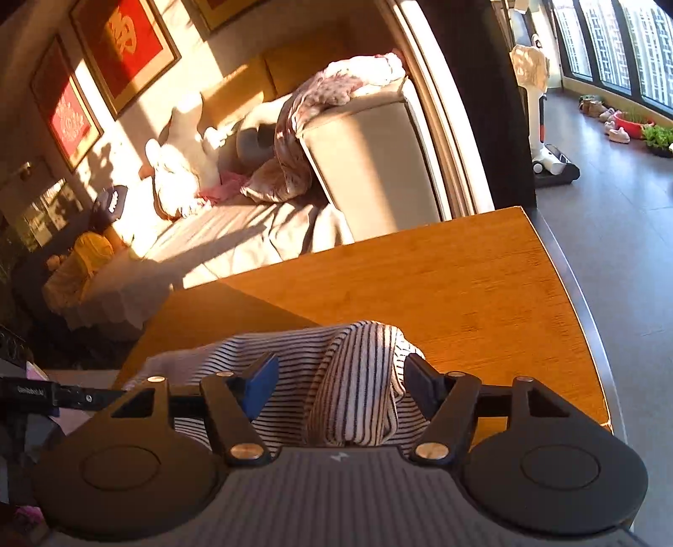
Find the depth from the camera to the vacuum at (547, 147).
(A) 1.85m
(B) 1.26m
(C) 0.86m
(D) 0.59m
B
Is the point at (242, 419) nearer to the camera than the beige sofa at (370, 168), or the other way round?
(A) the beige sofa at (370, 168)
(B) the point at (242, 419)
B
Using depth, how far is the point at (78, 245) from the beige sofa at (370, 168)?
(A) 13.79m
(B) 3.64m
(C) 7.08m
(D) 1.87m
D
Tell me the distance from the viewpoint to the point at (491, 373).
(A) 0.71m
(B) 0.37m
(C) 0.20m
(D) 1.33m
C
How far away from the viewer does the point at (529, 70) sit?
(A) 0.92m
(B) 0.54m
A
